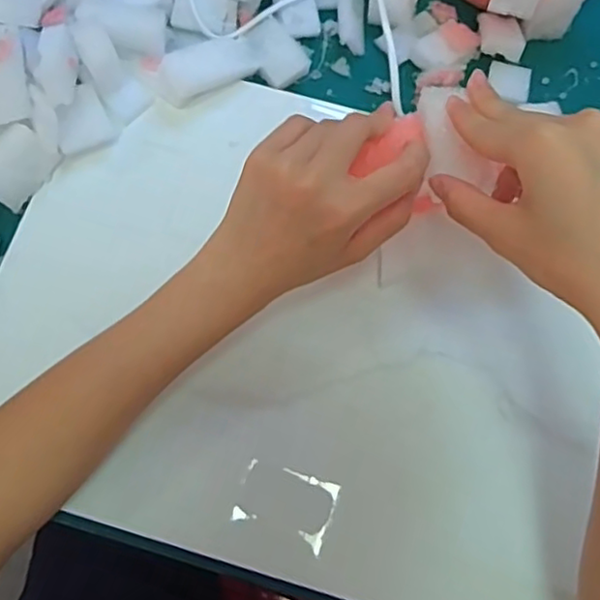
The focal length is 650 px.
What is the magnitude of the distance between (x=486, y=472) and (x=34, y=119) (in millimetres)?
357

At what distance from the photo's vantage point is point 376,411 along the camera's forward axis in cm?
40.1

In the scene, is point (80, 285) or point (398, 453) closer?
point (398, 453)

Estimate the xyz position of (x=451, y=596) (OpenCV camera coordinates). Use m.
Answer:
(0.083, 0.162, 0.382)

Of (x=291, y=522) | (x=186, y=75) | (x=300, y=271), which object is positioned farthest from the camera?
(x=186, y=75)

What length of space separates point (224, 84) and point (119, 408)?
23.9 cm

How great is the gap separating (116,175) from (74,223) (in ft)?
0.143

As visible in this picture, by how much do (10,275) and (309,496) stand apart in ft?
0.762

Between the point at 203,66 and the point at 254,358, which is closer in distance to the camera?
the point at 254,358

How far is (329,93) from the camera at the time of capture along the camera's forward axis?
1.524 feet

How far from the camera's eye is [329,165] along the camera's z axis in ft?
0.996

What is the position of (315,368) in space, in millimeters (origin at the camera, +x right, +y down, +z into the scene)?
(9, 40, 401)

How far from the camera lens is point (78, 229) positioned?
438mm

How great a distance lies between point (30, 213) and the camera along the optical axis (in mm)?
421

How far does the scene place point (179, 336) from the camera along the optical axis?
335 mm

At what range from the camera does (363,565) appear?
385 millimetres

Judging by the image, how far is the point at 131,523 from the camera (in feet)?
1.236

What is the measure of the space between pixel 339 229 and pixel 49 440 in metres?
0.175

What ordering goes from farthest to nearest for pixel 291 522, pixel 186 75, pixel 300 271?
pixel 186 75
pixel 291 522
pixel 300 271

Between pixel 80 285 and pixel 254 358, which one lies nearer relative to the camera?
pixel 254 358

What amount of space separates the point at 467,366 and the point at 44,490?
0.813 feet

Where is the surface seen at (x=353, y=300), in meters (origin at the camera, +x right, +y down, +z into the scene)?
(0.033, -0.001, 0.410)

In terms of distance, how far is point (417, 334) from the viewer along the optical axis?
41.2 cm
